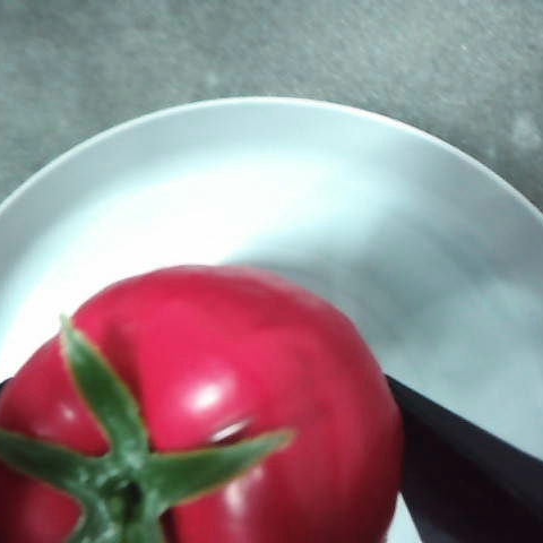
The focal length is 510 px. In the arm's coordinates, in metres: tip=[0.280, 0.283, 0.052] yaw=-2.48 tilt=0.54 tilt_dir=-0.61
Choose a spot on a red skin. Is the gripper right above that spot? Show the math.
Red skin: at (210, 396)
Going straight down, the gripper lands at: (200, 392)
Gap right in the picture ≈ 0.009 m
Gap up in the picture ≈ 0.004 m
Picture right, in the arm's axes = (cos(yaw), sin(yaw)) = (cos(-2.48), sin(-2.48)) = (-0.789, -0.614)
Picture up, in the arm's axes = (-sin(yaw), cos(yaw)) = (0.614, -0.789)
Move = gap right * picture right + gap up * picture up = 0.009 * (-0.789, -0.614) + 0.004 * (0.614, -0.789) = (-0.005, -0.009) m
New position = tip + move = (0.280, 0.283) + (-0.005, -0.009) = (0.275, 0.274) m
Distance to move = sqrt((-0.005)^2 + (-0.009)^2) = 0.010 m
Lined up (within 0.02 m)? 0.010 < 0.02, so yes
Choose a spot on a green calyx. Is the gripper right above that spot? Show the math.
Green calyx: at (122, 458)
Going straight down, the gripper lands at: (200, 392)
Gap right in the picture ≈ -0.004 m
Gap up in the picture ≈ -0.005 m
Picture right, in the arm's axes = (cos(yaw), sin(yaw)) = (cos(-2.48), sin(-2.48)) = (-0.789, -0.614)
Picture up, in the arm's axes = (-sin(yaw), cos(yaw)) = (0.614, -0.789)
Move = gap right * picture right + gap up * picture up = -0.004 * (-0.789, -0.614) + (-0.005) * (0.614, -0.789) = (0.000, 0.006) m
New position = tip + move = (0.280, 0.283) + (0.000, 0.006) = (0.280, 0.289) m
Distance to move = sqrt(0.000^2 + 0.006^2) = 0.006 m
Lined up (within 0.02 m)? 0.006 < 0.02, so yes
